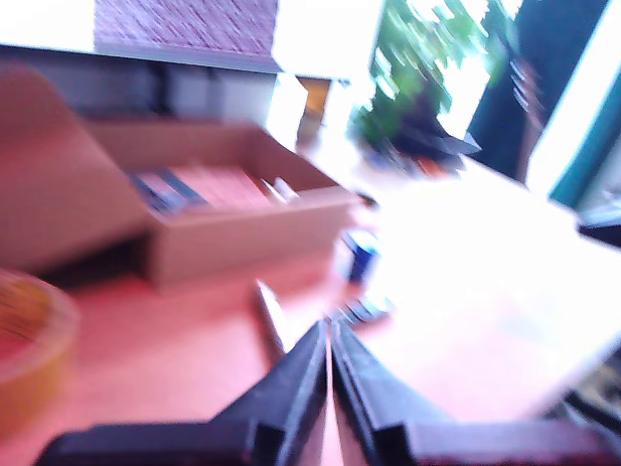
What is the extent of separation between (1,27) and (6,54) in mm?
25

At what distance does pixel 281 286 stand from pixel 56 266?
0.176 m

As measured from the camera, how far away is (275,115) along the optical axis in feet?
2.743

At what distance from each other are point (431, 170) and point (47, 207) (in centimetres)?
62.5

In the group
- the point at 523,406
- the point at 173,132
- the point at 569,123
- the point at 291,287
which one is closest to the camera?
the point at 523,406

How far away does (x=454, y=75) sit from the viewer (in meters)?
0.814

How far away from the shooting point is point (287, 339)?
0.333m

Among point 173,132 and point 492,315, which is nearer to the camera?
point 492,315

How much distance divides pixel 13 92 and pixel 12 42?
0.248 ft

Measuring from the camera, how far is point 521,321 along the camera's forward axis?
43.9cm

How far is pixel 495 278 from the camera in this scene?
1.643 feet

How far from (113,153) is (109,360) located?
0.864 feet

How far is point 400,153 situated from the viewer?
0.818 meters

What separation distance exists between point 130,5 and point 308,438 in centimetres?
51.0

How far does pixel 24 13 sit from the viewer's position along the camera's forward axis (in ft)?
1.410

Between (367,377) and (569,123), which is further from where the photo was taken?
(569,123)

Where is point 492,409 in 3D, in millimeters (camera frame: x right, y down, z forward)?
(133, 129, 330)

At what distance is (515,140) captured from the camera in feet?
5.846

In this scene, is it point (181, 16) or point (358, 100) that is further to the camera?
point (358, 100)

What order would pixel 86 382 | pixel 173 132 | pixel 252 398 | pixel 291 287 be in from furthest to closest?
pixel 173 132, pixel 291 287, pixel 86 382, pixel 252 398

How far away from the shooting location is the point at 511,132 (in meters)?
1.782

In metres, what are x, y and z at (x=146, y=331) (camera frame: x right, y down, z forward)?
(-0.114, 0.069, 0.319)

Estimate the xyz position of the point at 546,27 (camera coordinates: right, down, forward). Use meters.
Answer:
(0.846, -0.739, 1.640)
